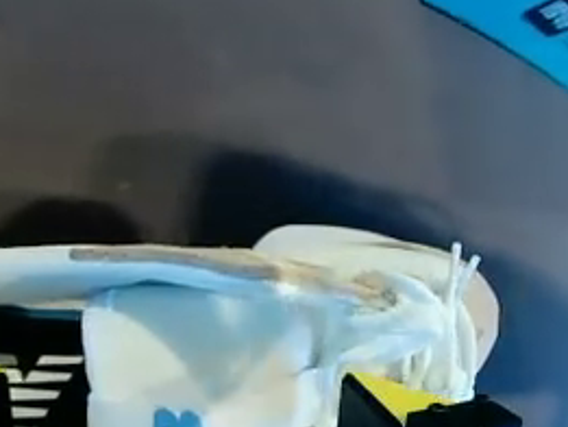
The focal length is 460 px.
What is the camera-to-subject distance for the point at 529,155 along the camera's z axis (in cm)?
35.8

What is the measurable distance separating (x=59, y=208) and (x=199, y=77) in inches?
3.47

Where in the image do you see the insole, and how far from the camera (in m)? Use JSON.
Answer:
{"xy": [29, 388], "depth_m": 0.118}

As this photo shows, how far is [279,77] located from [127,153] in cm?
9.0

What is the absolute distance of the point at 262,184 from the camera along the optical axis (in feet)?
0.70

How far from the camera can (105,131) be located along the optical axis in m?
0.18

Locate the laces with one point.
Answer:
[427,295]

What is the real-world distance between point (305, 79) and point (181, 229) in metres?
0.11

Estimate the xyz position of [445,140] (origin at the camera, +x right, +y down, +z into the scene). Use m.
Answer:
(0.109, -0.047, 0.292)

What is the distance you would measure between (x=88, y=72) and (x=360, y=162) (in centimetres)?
14.7

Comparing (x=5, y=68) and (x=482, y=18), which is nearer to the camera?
(x=5, y=68)

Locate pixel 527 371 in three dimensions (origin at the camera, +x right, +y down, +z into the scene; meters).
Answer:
(0.211, 0.127, 0.331)

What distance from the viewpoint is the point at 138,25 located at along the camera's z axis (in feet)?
0.63

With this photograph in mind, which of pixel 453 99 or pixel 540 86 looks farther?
pixel 540 86

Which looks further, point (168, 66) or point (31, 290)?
point (168, 66)

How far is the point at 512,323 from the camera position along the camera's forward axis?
31.8 centimetres

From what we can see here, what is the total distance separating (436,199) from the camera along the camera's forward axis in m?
0.28

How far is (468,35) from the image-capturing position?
0.33 meters

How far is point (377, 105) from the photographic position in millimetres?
262
